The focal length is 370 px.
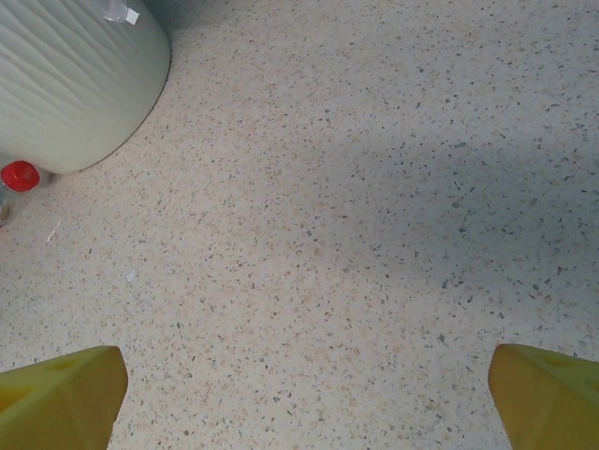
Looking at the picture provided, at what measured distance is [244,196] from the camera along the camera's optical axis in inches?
11.83

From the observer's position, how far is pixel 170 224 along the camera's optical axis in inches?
12.60

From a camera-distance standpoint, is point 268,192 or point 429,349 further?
point 268,192

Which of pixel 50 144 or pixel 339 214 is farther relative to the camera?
pixel 50 144

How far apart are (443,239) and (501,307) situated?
0.167ft

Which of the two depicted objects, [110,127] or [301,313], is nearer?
[301,313]

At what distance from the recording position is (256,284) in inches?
10.56

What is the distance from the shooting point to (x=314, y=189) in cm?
27.8

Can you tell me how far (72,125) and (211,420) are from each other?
0.292 meters

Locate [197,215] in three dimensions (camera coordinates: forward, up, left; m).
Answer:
(0.312, 0.012, 0.088)

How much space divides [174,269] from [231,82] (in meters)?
0.188

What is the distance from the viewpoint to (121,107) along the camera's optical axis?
358 mm

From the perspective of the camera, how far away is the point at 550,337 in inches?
7.58

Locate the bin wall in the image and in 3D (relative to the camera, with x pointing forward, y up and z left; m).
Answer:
[75, 84], at (0.318, 0.126, 0.198)

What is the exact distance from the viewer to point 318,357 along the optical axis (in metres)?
0.234

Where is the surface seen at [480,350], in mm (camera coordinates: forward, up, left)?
(202, -67, -100)

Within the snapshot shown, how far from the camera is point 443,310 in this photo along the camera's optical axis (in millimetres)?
217

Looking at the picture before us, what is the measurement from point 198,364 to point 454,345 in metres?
0.173
